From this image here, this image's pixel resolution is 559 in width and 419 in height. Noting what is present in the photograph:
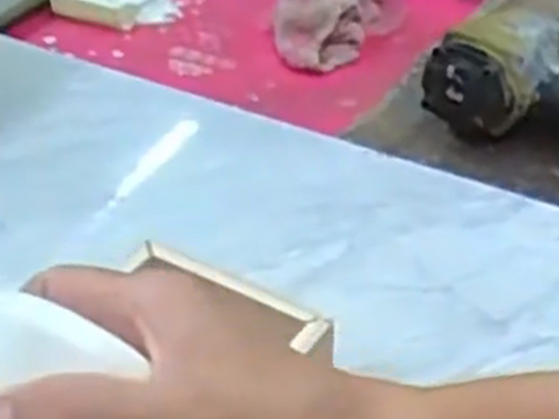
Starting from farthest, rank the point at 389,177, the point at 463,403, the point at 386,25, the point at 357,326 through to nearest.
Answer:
1. the point at 386,25
2. the point at 389,177
3. the point at 357,326
4. the point at 463,403

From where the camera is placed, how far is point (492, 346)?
1.647ft

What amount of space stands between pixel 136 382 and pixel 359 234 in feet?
1.057

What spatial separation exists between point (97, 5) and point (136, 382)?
60.0 centimetres

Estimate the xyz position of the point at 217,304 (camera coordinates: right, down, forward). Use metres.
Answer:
(-0.018, 0.028, 0.298)

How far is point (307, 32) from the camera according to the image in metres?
0.772

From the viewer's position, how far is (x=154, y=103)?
687 mm

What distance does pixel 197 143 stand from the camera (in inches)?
24.84

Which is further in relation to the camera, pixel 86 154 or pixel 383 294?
pixel 86 154

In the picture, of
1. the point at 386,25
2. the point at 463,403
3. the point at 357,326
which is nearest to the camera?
the point at 463,403

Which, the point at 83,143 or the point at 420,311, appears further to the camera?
the point at 83,143

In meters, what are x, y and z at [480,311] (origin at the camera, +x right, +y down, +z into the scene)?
(0.102, 0.052, 0.521)

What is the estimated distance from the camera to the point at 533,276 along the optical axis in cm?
54.2

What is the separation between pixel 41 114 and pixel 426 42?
30.7 centimetres

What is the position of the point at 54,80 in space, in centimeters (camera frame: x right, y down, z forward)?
(-15.7, -9.0, 70.9)

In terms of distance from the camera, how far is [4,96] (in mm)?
692

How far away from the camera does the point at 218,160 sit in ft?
2.050

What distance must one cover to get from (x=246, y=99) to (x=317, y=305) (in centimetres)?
24.3

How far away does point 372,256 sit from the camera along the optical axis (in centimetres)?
55.5

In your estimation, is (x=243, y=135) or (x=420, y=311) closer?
(x=420, y=311)

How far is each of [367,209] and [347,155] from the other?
57 millimetres

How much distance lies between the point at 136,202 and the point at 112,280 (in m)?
0.284

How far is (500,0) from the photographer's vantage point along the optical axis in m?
0.857
